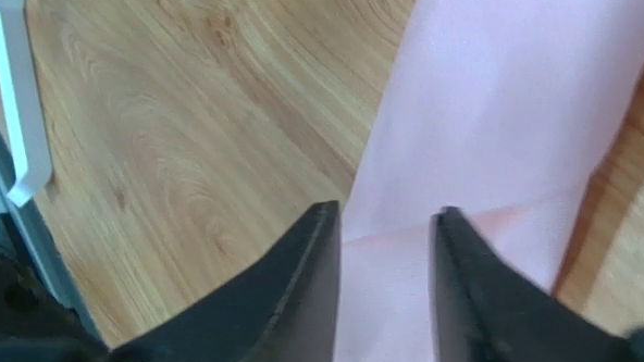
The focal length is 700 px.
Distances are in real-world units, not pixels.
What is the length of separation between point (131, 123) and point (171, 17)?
0.286ft

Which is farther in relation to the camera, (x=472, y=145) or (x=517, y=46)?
(x=472, y=145)

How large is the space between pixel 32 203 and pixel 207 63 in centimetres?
35.0

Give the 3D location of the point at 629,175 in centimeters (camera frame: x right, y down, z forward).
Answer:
(8.8, -0.2, 19.3)

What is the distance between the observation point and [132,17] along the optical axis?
1.440 ft

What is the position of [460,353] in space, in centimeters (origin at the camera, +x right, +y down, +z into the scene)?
(1.8, 2.2, 9.1)

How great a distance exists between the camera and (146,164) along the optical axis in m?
0.445

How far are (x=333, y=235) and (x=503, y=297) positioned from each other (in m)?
0.049

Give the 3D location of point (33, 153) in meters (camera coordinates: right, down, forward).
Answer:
(-0.226, -0.023, 0.575)

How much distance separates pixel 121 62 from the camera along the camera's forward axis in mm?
460

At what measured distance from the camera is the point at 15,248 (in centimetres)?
65.4

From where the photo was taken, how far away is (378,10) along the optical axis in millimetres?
266

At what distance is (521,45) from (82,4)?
15.77 inches

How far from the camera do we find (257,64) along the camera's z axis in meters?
0.336

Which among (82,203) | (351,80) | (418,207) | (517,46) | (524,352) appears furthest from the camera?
(82,203)

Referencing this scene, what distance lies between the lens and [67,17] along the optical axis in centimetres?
52.6

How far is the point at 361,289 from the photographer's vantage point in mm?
260

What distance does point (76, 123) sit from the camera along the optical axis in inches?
20.87

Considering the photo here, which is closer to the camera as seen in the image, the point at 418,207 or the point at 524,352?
the point at 524,352

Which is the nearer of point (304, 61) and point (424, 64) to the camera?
point (424, 64)

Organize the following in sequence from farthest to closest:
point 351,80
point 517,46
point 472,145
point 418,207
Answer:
1. point 351,80
2. point 418,207
3. point 472,145
4. point 517,46

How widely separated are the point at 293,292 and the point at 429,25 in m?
0.124

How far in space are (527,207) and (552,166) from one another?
17 mm
